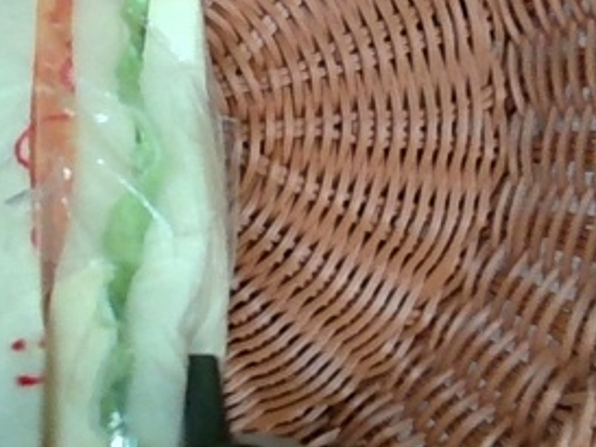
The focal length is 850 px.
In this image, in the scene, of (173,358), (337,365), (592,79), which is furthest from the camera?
(337,365)

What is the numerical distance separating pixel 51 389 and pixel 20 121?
0.048 meters

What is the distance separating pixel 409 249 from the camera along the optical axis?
25.6 centimetres

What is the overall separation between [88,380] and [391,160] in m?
0.127

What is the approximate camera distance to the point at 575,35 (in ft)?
0.738

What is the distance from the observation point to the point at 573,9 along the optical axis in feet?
0.730

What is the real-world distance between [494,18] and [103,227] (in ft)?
0.458

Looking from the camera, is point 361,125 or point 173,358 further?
point 361,125

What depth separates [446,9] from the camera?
239 millimetres

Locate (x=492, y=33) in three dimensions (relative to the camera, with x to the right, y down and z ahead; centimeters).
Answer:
(5.5, -5.5, 24.5)

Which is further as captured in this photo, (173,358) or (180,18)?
(180,18)

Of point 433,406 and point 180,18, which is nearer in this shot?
point 180,18

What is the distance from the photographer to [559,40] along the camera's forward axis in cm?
22.9

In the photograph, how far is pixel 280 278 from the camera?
0.839 feet

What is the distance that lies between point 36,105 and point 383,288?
0.444ft

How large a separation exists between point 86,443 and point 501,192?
0.150 metres

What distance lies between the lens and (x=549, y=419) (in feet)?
0.766

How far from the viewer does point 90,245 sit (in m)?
0.151

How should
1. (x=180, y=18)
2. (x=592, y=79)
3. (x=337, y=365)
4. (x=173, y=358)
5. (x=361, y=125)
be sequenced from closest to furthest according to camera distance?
(x=173, y=358) < (x=180, y=18) < (x=592, y=79) < (x=361, y=125) < (x=337, y=365)

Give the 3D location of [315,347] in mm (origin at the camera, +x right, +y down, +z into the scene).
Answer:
(4, 37, 263)

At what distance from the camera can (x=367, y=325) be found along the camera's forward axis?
26.3cm

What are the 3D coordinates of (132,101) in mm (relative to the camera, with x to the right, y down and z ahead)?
(-33, -24, 163)

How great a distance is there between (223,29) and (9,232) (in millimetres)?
109
